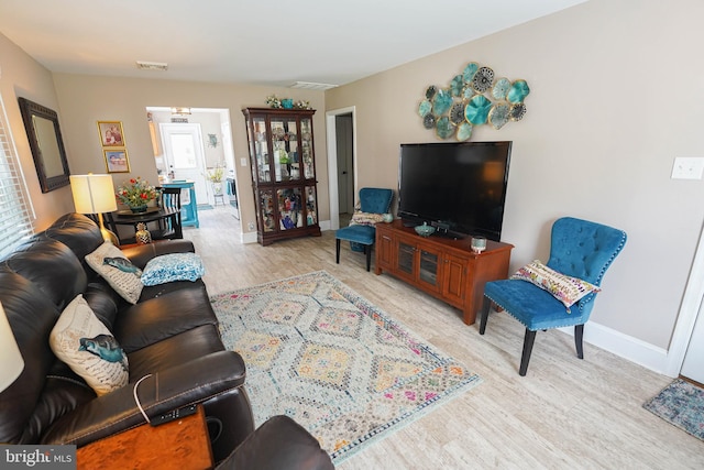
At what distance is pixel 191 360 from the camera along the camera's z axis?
1.46 metres

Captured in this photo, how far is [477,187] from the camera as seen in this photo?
276 centimetres

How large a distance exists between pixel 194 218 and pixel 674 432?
686 centimetres

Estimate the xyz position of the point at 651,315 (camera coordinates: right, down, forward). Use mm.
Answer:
(1986, 532, 2164)

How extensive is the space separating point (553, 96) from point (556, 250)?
116cm

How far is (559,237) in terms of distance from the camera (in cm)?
240

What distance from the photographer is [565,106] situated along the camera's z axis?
241 cm

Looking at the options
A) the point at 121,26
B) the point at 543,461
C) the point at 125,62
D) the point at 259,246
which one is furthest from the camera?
the point at 259,246

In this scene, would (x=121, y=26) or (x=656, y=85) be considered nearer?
(x=656, y=85)

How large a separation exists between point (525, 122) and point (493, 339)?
1.76 metres

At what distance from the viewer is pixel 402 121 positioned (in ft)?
12.7

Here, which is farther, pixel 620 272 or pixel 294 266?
pixel 294 266

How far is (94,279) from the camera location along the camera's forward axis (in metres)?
2.18

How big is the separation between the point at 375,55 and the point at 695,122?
2.61 metres

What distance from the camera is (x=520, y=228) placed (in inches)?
113

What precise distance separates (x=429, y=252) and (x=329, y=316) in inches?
42.9

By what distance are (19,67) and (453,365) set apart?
4.21 meters

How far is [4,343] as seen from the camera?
2.39ft

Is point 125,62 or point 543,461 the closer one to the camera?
point 543,461

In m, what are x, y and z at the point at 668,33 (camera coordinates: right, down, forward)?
(1.85, -1.18, 1.92)

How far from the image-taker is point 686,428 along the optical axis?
171 centimetres

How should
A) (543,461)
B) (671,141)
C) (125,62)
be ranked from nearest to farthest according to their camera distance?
(543,461) < (671,141) < (125,62)

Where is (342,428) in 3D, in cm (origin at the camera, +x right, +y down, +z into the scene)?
(-5, 104, 175)
